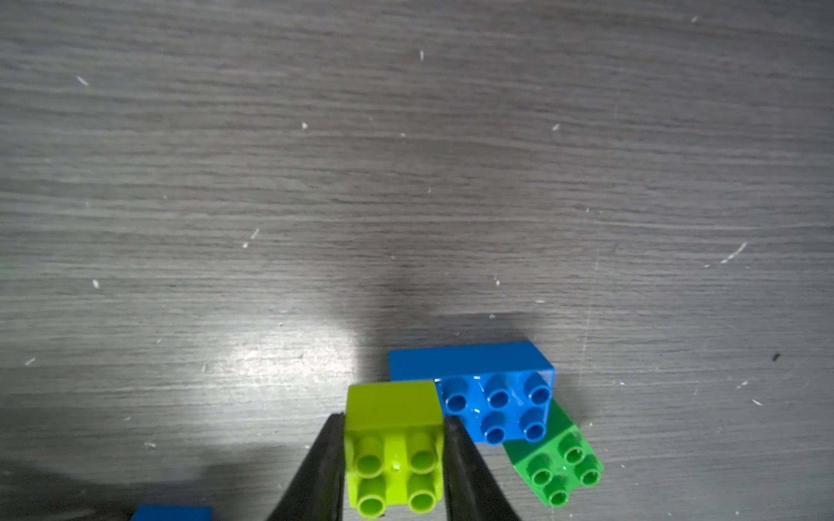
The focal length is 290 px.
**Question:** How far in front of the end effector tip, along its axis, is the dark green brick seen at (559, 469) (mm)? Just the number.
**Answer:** 14

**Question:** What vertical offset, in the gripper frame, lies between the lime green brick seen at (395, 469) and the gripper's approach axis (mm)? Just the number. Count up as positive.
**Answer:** -3

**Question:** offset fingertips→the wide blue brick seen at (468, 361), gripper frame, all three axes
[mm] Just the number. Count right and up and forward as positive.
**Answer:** (25, 4, 24)

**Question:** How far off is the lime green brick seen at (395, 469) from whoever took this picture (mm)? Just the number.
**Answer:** 87

